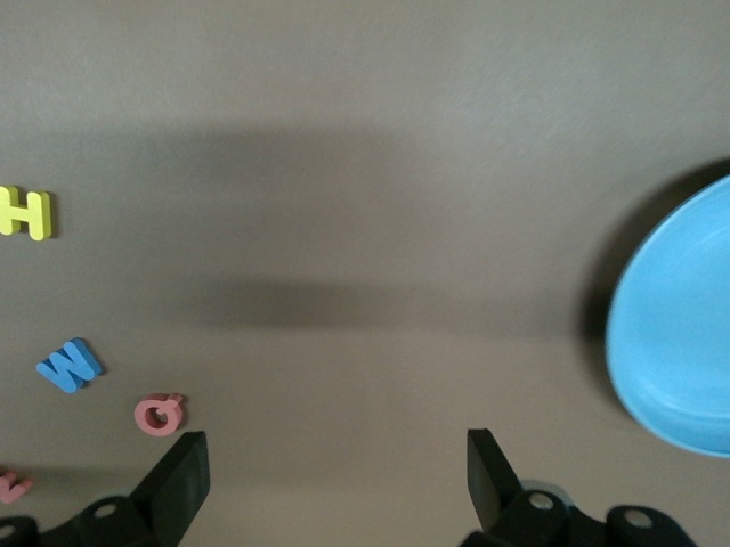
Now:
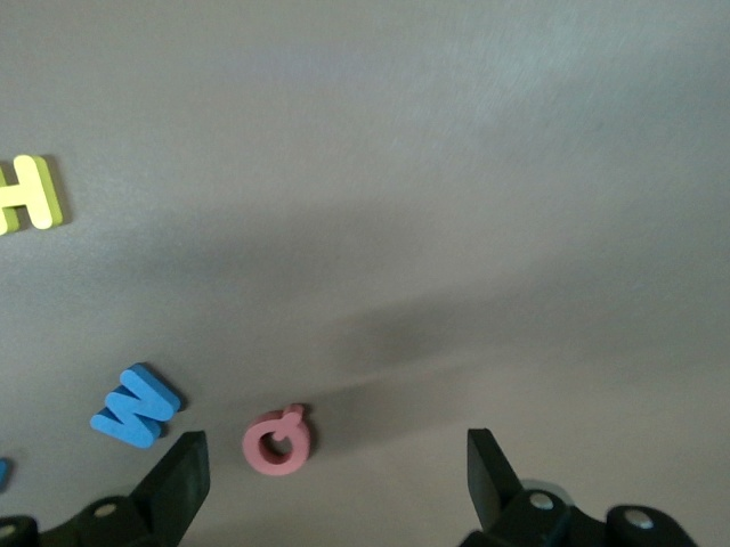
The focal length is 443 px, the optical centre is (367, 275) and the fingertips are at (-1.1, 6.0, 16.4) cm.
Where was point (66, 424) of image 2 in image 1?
[20, 362]
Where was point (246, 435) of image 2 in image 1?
[139, 405]
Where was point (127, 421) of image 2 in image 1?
[61, 373]
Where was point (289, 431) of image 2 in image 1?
[167, 411]
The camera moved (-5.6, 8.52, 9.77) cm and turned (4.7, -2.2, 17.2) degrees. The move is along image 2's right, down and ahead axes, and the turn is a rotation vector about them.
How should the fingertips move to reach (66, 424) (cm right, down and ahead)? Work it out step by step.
Same point in image 1: (20, 362)
Lens distortion: small
Without the rotation = (20, 362) rotated by (-4.7, 2.2, -17.2) degrees = (83, 494)
Parallax in y = 494 - 424 = 70 px
Pixels from centre = 494 - 275 = 219 px
Depth = (focal length * move down - pixels from centre * move ahead) / parallax = (443 * 8.52 - 219 * 9.77) / 70 = (3774.36 - 2139.63) / 70 = 1634.73 / 70 = 23.4 cm
Right of the camera ~ -16.1 cm
Down from the camera ~ 8.0 cm
Offset = (right, down, depth) - fingertips = (-16.1, 8.0, 23.4) - (-1.1, 6.0, 16.4) = (-15.0, 2.0, 7.0) cm
If I closed now, would that point be between the fingertips? no
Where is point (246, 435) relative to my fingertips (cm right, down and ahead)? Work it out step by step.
Same point in image 1: (139, 405)
Lens distortion: small
Without the rotation = (139, 405) rotated by (-4.7, 2.2, -17.2) degrees = (207, 503)
Parallax in y = 503 - 435 = 68 px
Pixels from centre = 503 - 275 = 228 px
Depth = (focal length * move down - pixels from centre * move ahead) / parallax = (443 * 8.52 - 228 * 9.77) / 68 = (3774.36 - 2227.56) / 68 = 1546.8 / 68 = 22.7 cm
Right of the camera = (x - centre x) * depth / focal length = (246 - 367) * 22.7 / 443 = -6.2 cm
Down from the camera = (y - centre y) * depth / focal length = (435 - 275) * 22.7 / 443 = 8.2 cm
Offset = (right, down, depth) - fingertips = (-6.2, 8.2, 22.7) - (-1.1, 6.0, 16.4) = (-5.1, 2.2, 6.3) cm
If I closed now, would that point be between the fingertips? no
